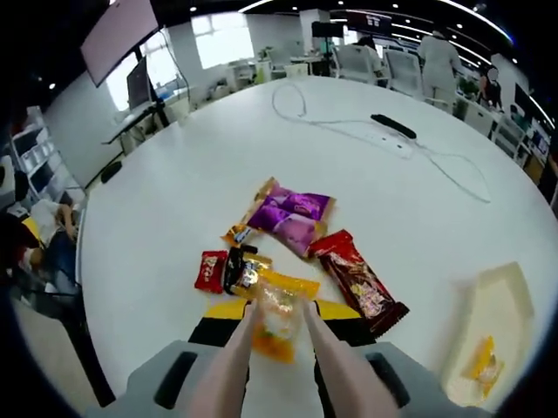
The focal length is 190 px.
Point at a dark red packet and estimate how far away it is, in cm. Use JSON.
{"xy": [364, 293], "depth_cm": 11.8}
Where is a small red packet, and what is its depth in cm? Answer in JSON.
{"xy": [214, 260], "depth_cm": 16.4}
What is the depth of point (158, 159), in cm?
36.7
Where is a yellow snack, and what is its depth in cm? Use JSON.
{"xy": [302, 286], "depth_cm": 14.2}
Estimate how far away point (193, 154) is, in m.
0.338
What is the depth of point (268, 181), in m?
0.225
